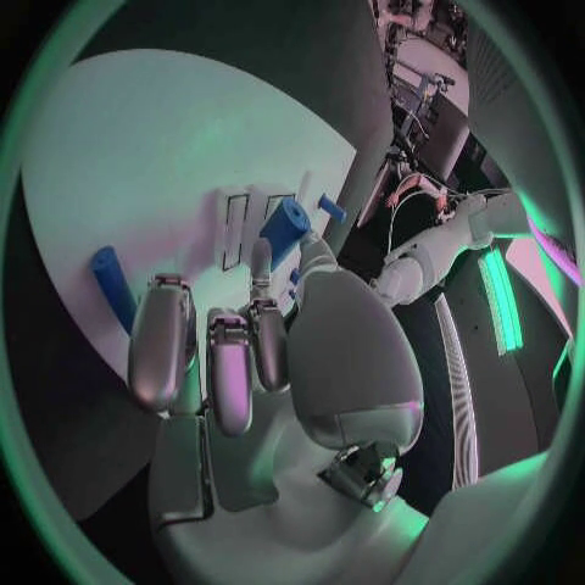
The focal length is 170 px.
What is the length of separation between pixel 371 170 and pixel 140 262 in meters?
0.565

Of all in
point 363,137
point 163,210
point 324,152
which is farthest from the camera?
point 363,137

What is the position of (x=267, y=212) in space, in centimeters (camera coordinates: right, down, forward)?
(-1.7, -5.3, 13.1)

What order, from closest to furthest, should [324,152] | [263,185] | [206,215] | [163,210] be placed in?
1. [163,210]
2. [206,215]
3. [263,185]
4. [324,152]

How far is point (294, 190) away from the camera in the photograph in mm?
171

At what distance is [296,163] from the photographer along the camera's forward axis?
0.489 feet

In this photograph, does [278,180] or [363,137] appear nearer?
[278,180]

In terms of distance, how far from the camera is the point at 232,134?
0.083 meters

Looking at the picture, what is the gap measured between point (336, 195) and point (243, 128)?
24.7 centimetres

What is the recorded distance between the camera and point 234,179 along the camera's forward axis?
0.106 meters

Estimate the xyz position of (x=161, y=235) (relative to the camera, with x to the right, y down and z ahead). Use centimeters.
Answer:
(-7.9, -2.8, 8.2)

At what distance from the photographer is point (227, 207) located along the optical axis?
101 millimetres

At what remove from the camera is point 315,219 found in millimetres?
256

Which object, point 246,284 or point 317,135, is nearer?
point 317,135

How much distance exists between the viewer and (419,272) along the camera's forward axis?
30.5 centimetres

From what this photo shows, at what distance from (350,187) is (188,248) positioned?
14.39 inches

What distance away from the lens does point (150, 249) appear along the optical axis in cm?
7.9

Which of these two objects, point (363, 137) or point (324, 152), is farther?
point (363, 137)

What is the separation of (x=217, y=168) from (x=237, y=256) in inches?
2.46

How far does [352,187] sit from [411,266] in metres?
0.206

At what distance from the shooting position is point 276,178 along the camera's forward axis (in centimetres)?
13.9

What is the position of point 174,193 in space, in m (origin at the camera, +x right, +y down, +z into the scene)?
(-0.066, -0.046, 0.076)

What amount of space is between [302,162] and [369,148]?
0.288 m
